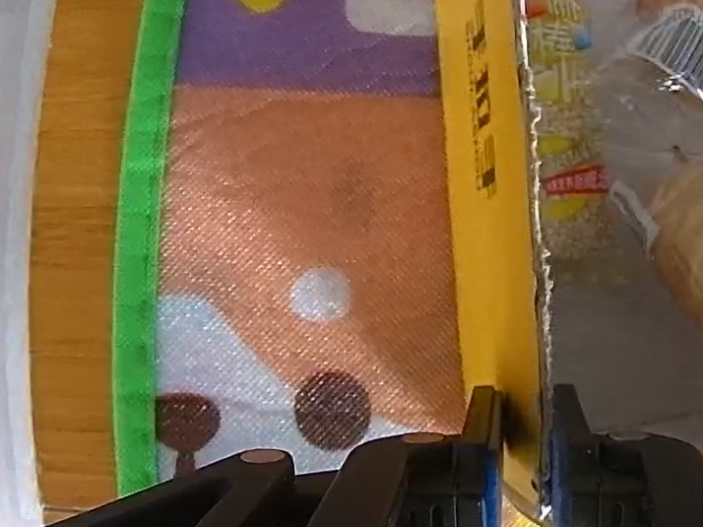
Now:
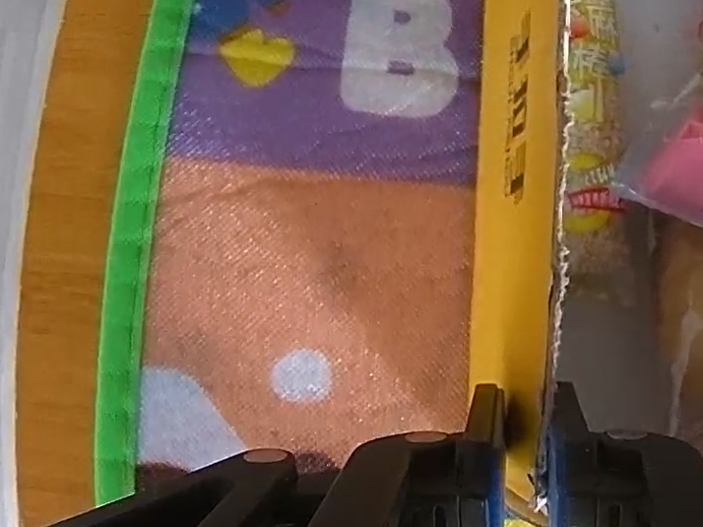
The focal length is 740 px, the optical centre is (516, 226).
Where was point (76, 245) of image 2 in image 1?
[88, 179]
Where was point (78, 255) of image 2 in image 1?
[90, 189]
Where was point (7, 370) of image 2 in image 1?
[13, 350]
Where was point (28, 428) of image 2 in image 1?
[44, 369]
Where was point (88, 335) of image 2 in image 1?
[103, 267]
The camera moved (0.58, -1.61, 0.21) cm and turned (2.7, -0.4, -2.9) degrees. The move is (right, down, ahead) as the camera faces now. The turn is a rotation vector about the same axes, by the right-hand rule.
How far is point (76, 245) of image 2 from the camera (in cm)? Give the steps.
Same point in image 1: (88, 179)
Lens distortion: too large to triangulate
Estimated depth ~ 18.5 cm
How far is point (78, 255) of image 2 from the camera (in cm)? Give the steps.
Same point in image 1: (90, 189)
Lens distortion: too large to triangulate
Estimated depth ~ 18.5 cm
